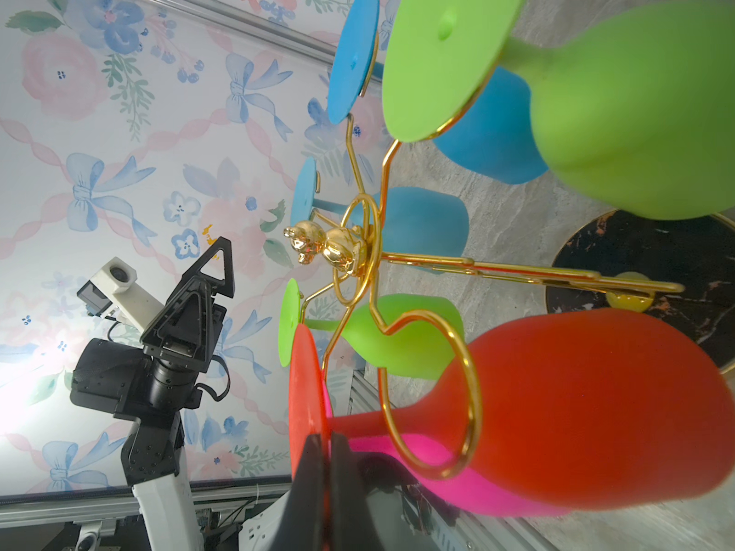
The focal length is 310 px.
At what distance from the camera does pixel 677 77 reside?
131 millimetres

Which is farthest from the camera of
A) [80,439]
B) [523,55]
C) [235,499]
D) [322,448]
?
[235,499]

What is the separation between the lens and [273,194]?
0.71 m

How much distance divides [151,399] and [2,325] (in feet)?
1.49

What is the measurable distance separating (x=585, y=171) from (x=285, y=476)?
0.88 metres

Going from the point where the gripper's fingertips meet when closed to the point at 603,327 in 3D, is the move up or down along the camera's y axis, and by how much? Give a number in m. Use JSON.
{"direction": "up", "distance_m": 0.028}

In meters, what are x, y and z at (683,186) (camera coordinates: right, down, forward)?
(0.141, -0.038, 0.159)

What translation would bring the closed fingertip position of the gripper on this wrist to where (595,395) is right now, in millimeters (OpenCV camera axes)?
(99, -7, 37)

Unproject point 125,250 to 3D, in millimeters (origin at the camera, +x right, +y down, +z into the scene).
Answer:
(-494, -48, 574)

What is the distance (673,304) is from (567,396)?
234 millimetres

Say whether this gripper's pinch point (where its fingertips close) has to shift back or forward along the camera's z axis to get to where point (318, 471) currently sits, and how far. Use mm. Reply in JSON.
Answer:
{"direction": "back", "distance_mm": 19}

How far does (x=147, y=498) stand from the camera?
343 millimetres

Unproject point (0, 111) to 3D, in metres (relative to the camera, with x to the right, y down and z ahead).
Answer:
(-0.661, -0.277, 0.478)

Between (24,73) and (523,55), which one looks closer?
(523,55)

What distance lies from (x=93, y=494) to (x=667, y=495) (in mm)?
910

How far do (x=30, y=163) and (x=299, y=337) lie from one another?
0.73 metres

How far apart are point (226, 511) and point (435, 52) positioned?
0.90 metres

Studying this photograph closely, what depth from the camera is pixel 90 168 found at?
21.32 inches

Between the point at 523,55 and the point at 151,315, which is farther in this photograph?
the point at 151,315

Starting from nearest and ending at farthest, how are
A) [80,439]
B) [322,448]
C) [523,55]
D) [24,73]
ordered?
[322,448] → [523,55] → [24,73] → [80,439]

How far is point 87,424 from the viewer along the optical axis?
575 mm

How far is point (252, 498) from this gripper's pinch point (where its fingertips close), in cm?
81.7

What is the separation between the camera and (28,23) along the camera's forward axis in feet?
1.63

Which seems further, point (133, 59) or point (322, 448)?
point (133, 59)

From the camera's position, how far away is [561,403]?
12.8cm

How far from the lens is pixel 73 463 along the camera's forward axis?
1.881 ft

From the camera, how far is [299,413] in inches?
4.68
